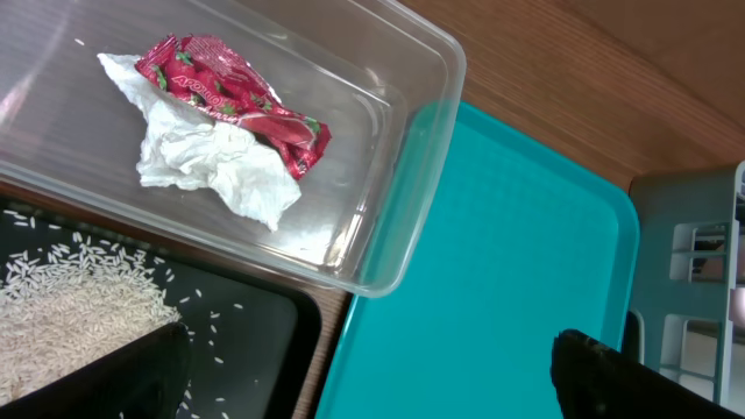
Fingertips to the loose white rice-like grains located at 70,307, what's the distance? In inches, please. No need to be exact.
10 inches
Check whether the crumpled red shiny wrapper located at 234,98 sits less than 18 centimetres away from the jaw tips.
no
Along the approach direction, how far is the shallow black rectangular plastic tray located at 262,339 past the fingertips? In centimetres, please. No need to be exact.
15 centimetres
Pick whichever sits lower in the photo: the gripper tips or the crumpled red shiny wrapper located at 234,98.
the gripper tips
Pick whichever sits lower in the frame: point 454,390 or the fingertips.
point 454,390
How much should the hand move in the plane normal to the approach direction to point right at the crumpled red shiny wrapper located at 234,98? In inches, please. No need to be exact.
4 inches to the left, 1 inch up
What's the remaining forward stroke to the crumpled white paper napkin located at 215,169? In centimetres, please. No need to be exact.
18 centimetres
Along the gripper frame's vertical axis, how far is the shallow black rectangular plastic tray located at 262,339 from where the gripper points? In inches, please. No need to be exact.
6 inches down
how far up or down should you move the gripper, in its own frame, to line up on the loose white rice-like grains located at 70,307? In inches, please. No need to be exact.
4 inches down
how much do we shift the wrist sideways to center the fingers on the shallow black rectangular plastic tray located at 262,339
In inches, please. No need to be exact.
3 inches to the left
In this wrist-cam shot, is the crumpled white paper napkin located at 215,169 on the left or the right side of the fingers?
left
